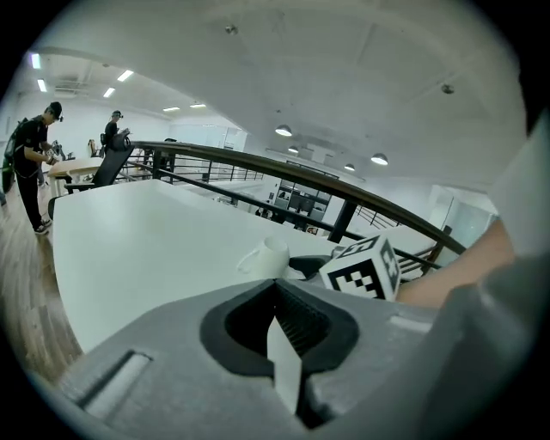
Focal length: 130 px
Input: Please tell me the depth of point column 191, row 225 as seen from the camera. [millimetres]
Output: Approximately 362 millimetres
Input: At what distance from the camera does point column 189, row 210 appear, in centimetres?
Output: Approximately 44.4 centimetres
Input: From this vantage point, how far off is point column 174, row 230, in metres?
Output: Approximately 0.313 metres
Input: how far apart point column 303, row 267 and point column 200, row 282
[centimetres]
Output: Approximately 21.0 centimetres
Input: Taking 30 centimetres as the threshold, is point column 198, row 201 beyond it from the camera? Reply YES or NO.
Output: YES
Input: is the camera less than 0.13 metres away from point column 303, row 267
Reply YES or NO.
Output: NO
